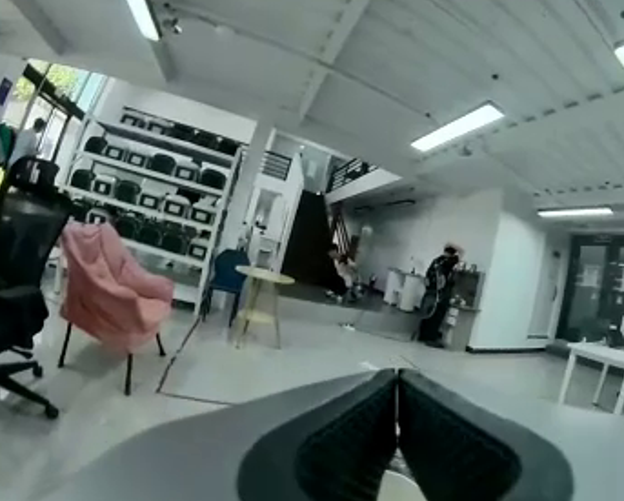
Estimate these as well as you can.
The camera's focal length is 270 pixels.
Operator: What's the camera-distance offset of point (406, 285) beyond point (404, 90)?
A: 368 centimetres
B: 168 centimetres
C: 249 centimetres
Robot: C
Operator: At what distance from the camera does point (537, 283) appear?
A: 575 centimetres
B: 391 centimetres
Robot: B
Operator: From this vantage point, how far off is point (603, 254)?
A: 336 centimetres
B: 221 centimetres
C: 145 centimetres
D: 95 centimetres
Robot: A
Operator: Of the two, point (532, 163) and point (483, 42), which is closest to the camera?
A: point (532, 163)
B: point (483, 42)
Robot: B
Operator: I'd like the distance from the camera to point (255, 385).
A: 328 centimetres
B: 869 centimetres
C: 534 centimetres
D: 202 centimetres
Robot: D
